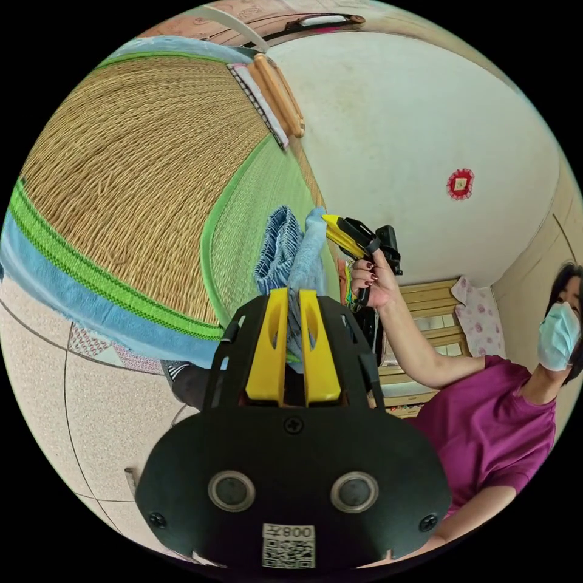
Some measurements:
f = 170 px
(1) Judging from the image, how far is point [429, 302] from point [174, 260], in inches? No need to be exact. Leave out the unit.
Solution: 158
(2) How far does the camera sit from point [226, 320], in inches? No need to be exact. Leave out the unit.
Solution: 12
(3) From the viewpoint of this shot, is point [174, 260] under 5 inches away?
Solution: no
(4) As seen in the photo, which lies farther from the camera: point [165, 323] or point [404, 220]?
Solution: point [404, 220]
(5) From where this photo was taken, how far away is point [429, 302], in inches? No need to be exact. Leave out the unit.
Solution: 114
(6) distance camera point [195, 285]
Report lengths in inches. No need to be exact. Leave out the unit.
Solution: 10
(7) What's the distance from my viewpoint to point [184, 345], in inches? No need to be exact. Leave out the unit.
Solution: 10
